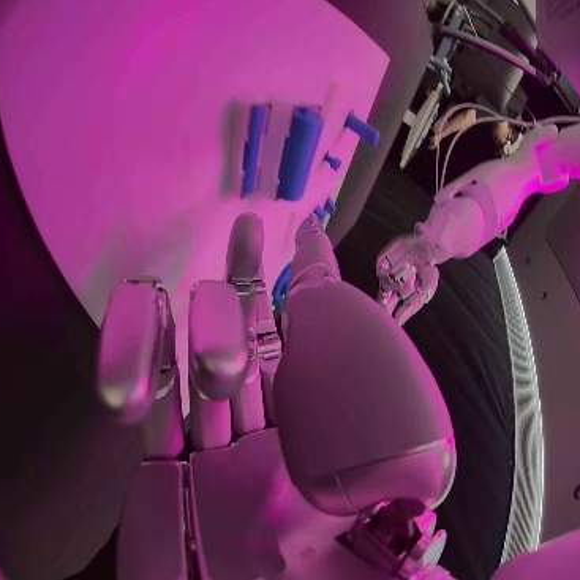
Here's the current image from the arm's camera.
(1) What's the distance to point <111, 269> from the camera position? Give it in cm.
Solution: The camera is 8.8 cm from point <111, 269>.
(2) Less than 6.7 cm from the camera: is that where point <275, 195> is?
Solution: No
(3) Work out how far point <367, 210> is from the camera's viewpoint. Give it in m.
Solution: Depth: 1.603 m.
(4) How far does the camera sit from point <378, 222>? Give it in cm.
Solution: Maybe 160.7 cm.
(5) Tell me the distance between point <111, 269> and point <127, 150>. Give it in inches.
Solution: approx 1.9 in
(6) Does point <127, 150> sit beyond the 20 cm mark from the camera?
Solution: No
